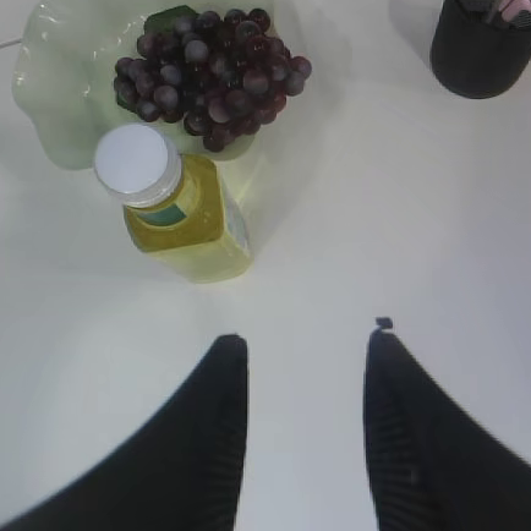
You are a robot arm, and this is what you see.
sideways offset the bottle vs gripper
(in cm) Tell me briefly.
For the bottle: 6.9cm left.
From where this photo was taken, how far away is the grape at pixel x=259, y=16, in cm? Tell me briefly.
It's about 46.2cm away.
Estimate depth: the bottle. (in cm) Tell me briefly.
Approximately 34.9cm.
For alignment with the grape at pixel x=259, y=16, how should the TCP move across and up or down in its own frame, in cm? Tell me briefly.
The gripper should go 3.2cm left and 5.4cm up.
